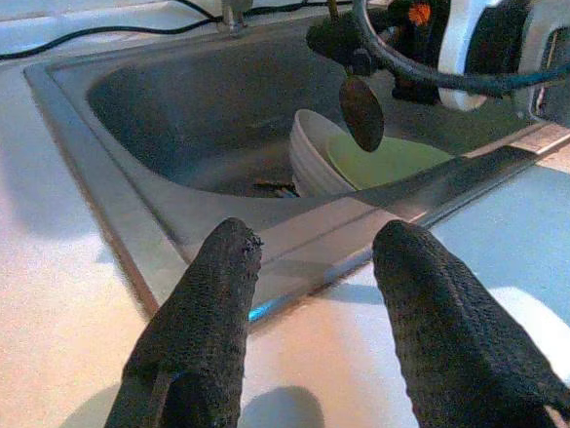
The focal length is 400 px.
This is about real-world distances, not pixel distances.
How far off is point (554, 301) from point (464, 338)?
0.400 feet

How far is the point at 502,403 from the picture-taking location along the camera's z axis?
54 millimetres

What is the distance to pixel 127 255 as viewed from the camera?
165mm

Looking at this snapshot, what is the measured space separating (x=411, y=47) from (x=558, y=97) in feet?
0.242

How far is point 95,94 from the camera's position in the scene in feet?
1.263

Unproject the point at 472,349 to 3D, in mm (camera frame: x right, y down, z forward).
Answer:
(29, 21, 60)

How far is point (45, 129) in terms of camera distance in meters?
0.297

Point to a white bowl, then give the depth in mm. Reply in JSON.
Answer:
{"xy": [311, 150], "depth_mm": 427}

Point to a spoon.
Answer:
(361, 111)

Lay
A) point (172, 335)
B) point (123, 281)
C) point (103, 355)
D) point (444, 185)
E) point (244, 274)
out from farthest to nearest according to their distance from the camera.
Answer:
point (444, 185)
point (123, 281)
point (103, 355)
point (244, 274)
point (172, 335)

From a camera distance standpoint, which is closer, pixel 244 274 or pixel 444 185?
pixel 244 274

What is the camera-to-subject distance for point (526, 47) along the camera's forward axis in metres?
0.172

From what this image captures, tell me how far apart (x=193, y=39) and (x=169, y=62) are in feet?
0.194

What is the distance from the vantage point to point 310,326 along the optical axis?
140 mm

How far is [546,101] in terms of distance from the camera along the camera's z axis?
183 millimetres

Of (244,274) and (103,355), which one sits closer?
(244,274)

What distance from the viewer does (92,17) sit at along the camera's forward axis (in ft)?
1.601

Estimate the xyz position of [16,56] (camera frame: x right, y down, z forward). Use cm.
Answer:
(-31.2, -18.3, 45.0)

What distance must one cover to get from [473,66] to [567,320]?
0.118 metres
